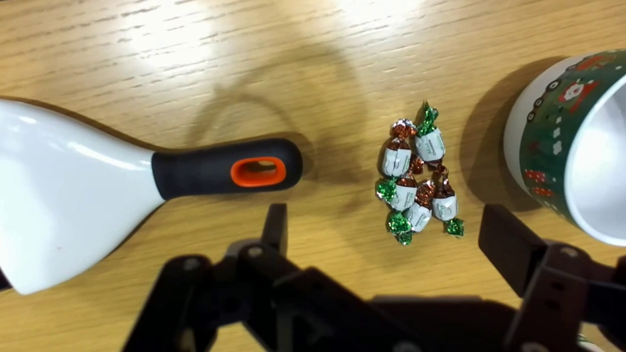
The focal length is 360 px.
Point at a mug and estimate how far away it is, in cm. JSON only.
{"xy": [566, 123], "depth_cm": 20.9}
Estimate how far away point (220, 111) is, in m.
0.26
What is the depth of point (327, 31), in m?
0.25
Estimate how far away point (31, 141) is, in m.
0.23
